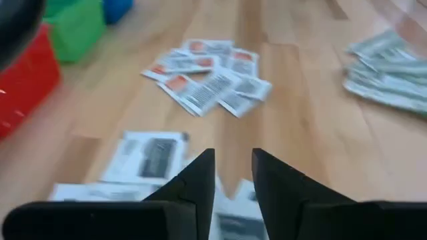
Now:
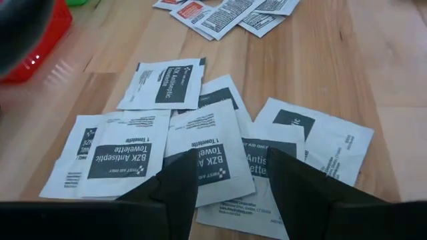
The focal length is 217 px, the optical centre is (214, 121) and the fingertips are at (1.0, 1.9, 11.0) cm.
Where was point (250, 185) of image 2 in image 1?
out of view
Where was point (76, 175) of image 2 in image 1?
out of view
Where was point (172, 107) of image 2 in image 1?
[153, 182]
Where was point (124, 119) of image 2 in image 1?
[106, 191]
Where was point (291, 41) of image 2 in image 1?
[264, 124]
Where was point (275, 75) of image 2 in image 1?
[249, 157]
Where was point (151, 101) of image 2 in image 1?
[133, 174]
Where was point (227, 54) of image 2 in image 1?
[208, 131]
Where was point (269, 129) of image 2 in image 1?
[244, 204]
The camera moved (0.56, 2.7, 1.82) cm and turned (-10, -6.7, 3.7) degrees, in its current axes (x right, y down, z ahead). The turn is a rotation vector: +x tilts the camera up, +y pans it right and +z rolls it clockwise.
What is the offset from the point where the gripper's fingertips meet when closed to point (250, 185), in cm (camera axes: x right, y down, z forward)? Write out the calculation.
Same point in image 1: out of view, so can't triangulate
Depth by eye ≈ 10.7 cm
Right of the camera = (x - centre x) · depth / focal length = (250 - 214) · 10.7 / 217 = 1.8 cm
Down from the camera = (y - centre y) · depth / focal length = (185 - 121) · 10.7 / 217 = 3.2 cm
From the fingertips = (right, down, depth) - fingertips = (1.8, 3.2, 10.7) - (1.0, 1.9, 11.0) = (0.8, 1.3, -0.3) cm
Would closing now pinch that exact spot? maybe
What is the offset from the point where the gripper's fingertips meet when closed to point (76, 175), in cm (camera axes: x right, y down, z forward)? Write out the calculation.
Same point in image 1: out of view, so can't triangulate
Depth by eye ≈ 12.6 cm
Right of the camera = (x - centre x) · depth / focal length = (76 - 214) · 12.6 / 217 = -8.0 cm
Down from the camera = (y - centre y) · depth / focal length = (175 - 121) · 12.6 / 217 = 3.1 cm
From the fingertips = (right, down, depth) - fingertips = (-8.0, 3.1, 12.6) - (1.0, 1.9, 11.0) = (-9.0, 1.2, 1.6) cm
Would closing now pinch that exact spot? no
